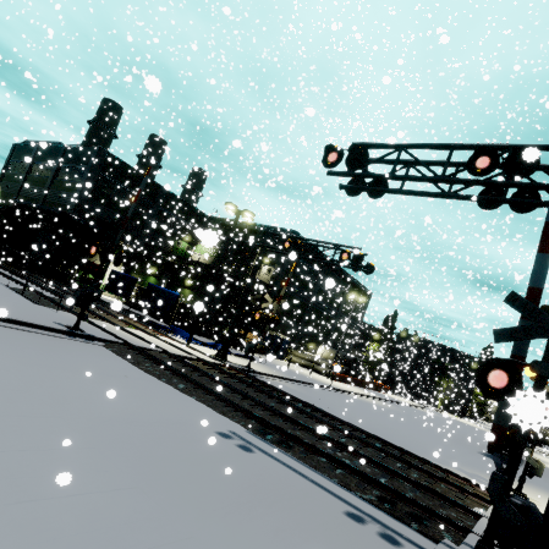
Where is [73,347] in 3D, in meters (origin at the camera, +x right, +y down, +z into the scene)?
(-7.24, 2.79, 14.78)

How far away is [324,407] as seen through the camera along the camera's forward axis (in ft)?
71.4

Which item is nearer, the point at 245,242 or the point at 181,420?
the point at 181,420

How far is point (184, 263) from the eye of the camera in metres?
56.2

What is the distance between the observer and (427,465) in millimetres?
15003

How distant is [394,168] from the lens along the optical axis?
10.7 m

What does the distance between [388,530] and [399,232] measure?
26.5 ft

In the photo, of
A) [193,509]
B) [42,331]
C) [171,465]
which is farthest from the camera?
[42,331]

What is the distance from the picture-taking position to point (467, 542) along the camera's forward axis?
7.45 m

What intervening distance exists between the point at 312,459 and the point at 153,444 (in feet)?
15.4

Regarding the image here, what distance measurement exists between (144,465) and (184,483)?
2.71ft

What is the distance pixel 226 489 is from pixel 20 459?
11.0ft

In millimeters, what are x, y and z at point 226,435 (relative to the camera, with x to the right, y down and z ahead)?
(-1263, 4424, 10327)

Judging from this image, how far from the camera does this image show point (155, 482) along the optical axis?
6.47 meters

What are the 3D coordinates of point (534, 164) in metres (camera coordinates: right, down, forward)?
(5.56, -2.30, 8.17)

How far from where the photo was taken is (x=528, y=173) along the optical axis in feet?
26.8

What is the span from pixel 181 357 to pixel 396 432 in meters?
13.4

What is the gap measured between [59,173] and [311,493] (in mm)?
52084

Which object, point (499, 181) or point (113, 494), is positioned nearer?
point (113, 494)

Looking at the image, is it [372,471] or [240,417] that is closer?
[372,471]

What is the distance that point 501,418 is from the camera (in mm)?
6220

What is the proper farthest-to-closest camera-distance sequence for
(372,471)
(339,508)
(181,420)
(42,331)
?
1. (42,331)
2. (372,471)
3. (181,420)
4. (339,508)

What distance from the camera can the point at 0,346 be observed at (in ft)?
38.2
